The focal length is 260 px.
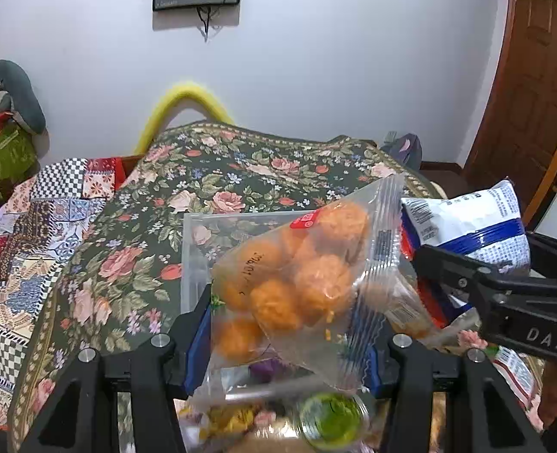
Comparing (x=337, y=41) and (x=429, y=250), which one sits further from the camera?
(x=337, y=41)

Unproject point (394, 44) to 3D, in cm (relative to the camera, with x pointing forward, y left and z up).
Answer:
(116.4, -67.5, 106.4)

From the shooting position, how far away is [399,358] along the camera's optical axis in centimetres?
7.0

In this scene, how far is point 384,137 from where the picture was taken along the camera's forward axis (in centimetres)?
161.8

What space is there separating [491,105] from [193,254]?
2302 mm

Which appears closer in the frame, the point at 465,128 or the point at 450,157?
the point at 465,128

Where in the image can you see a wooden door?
[540, 86]

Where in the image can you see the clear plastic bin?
(197,245)

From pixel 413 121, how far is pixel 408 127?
6.2 cm

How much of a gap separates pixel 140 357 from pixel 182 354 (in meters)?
0.014

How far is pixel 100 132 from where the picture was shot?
113.6cm

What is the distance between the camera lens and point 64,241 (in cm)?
57.5

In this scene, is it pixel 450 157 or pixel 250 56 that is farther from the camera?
pixel 450 157

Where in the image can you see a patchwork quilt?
(4, 245)

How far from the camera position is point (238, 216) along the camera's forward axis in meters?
0.244

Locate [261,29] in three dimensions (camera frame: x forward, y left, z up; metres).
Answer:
(1.020, 0.088, 0.956)

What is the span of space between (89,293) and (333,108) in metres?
1.490

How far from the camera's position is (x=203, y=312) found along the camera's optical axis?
0.313ft

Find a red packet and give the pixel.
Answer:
(514, 374)

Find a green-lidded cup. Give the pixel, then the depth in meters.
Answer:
(332, 417), 0.151 meters

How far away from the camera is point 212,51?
104.8 cm

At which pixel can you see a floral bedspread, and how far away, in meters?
(119, 262), 0.277 meters

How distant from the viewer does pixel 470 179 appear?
5.848 feet
